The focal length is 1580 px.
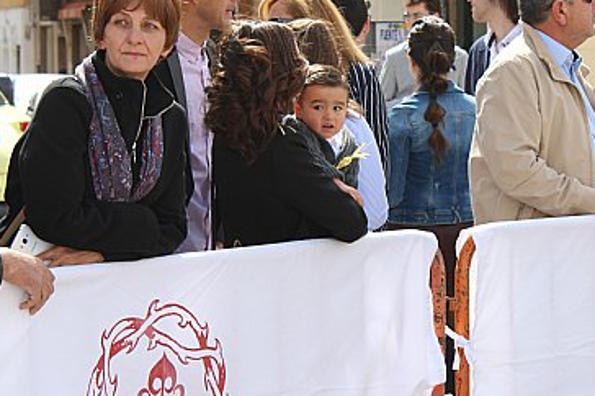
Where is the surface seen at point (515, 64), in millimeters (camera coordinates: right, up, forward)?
(817, 499, 5895)

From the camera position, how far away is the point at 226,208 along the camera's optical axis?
17.7 ft

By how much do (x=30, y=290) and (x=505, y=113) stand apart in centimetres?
219

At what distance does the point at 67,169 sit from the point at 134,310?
47cm

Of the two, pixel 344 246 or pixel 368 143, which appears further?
pixel 368 143

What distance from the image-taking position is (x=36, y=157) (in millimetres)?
4653

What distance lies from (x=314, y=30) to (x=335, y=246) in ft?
4.24

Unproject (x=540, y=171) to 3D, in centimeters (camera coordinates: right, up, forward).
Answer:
(89, 10, 579)

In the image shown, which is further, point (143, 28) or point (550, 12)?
point (550, 12)

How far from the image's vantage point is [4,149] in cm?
1201

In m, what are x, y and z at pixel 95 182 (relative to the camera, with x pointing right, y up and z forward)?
(-0.61, 0.05, 4.76)

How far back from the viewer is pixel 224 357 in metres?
4.94

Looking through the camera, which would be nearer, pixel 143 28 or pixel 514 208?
pixel 143 28

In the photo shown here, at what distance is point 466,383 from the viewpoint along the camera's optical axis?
5.59 m

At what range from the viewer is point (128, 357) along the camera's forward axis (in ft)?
15.4

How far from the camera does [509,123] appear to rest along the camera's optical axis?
5.85m

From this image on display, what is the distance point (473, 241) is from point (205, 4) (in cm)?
152

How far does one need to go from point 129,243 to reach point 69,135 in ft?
1.20

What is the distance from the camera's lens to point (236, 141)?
17.3 ft

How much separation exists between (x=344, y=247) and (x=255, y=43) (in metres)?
0.75

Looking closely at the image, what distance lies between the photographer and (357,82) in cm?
676
